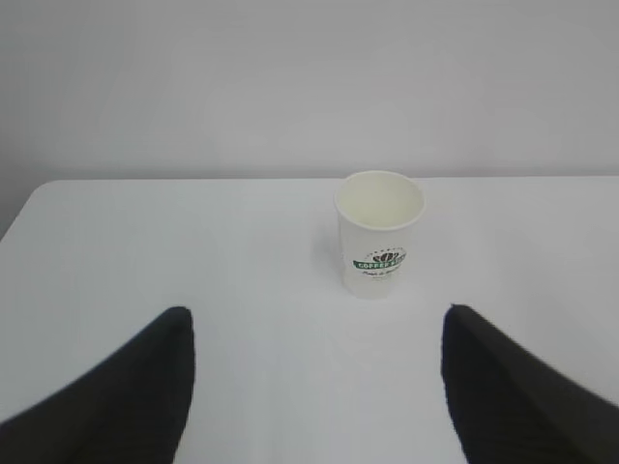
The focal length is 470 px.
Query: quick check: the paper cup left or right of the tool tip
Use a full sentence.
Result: For alignment with the paper cup, the direction of travel is right.
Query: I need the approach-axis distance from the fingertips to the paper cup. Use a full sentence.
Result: The forward offset of the paper cup from the gripper's fingertips along the tool axis is 0.299 meters.
